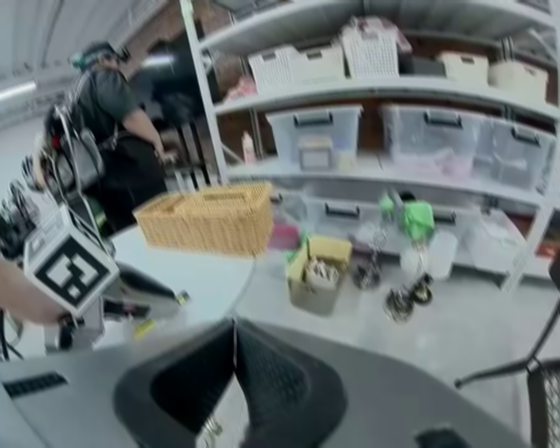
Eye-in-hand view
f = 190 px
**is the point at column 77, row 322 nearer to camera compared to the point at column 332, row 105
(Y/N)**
Y

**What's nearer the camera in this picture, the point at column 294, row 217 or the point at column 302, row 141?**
the point at column 302, row 141

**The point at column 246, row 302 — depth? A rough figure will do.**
42 inches

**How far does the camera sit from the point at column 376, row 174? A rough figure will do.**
36 inches

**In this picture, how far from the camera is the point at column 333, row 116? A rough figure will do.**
31 inches

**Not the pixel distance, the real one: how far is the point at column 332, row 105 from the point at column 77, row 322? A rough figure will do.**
67 inches

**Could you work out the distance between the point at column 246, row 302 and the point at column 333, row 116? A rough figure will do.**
41 inches

